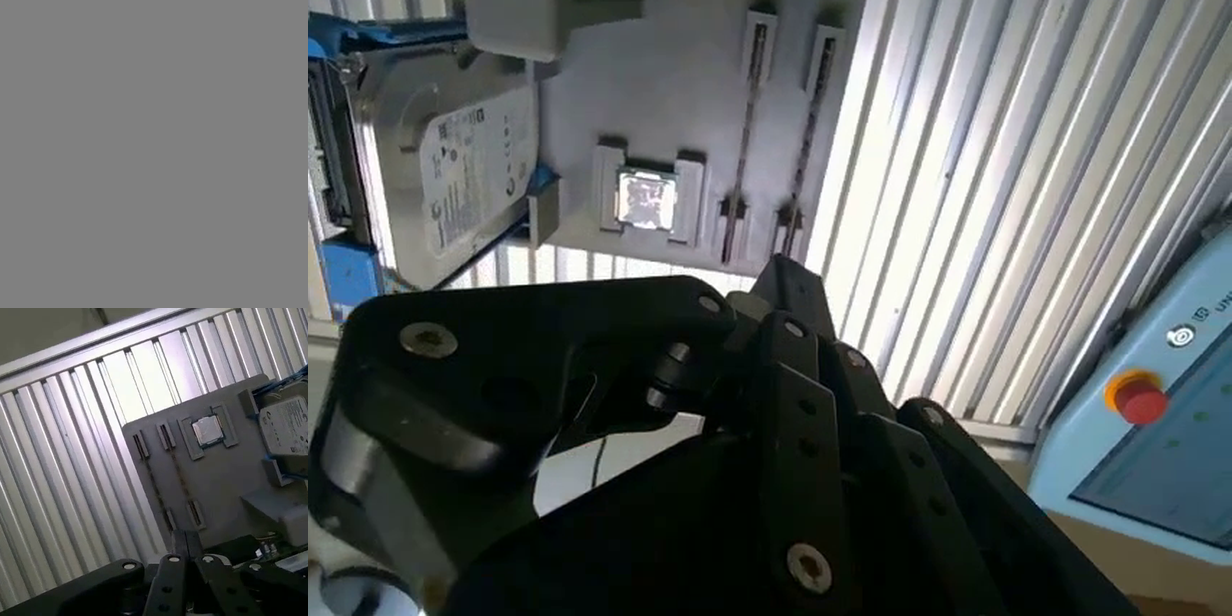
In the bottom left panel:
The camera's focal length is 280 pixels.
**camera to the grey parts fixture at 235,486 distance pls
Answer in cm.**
The camera is 36.7 cm from the grey parts fixture at 235,486.

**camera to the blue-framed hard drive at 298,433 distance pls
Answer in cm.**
The camera is 27.3 cm from the blue-framed hard drive at 298,433.

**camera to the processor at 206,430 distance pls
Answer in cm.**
The camera is 35.1 cm from the processor at 206,430.

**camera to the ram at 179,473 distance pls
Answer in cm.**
The camera is 36.3 cm from the ram at 179,473.

